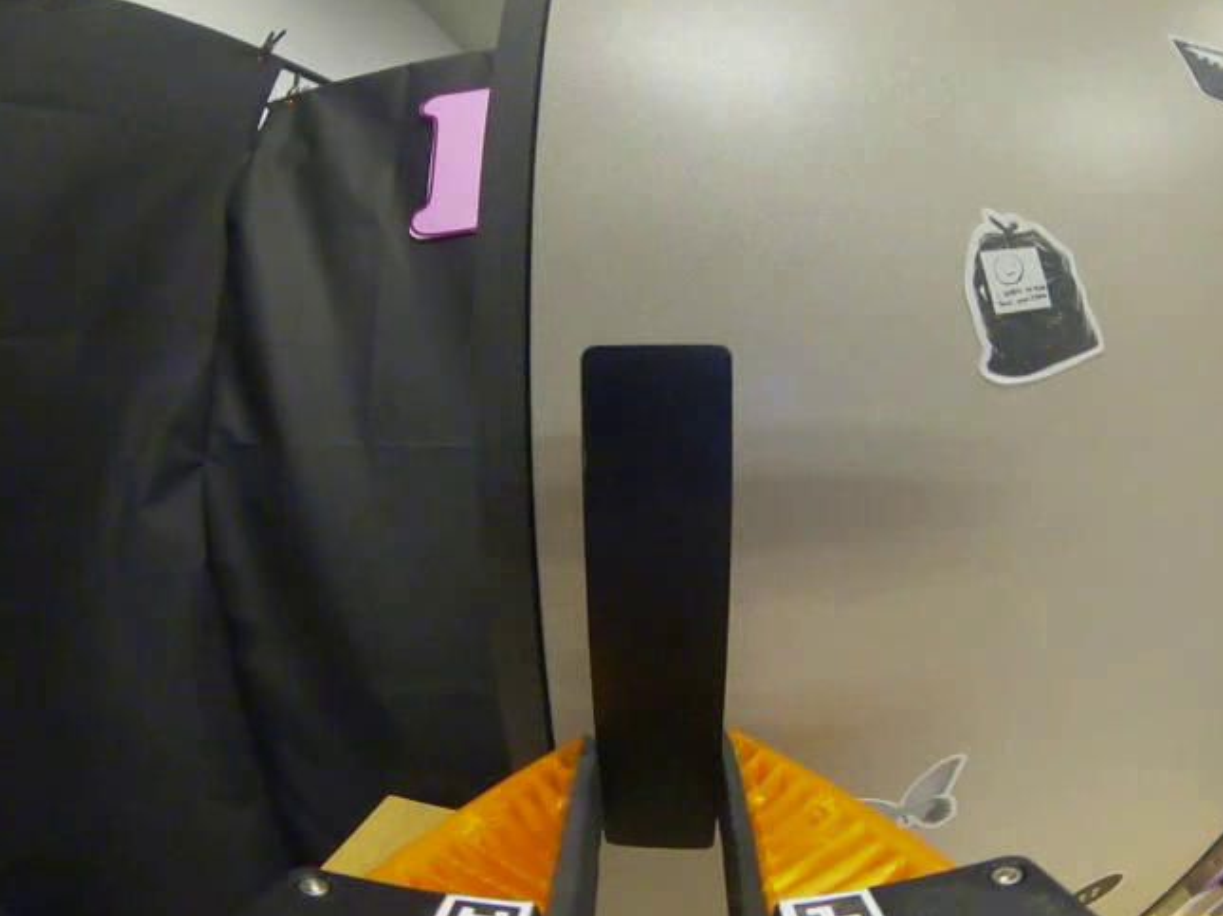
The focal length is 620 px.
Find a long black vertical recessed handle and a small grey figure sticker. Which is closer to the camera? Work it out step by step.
Long black vertical recessed handle: pixel (657, 387), depth ~ 11.5 cm
Small grey figure sticker: pixel (926, 808), depth ~ 16.5 cm
Depths: 11.5 < 16.5
Closer: long black vertical recessed handle
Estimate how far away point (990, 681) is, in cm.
15.6
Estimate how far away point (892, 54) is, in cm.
13.2
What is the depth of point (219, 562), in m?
0.724
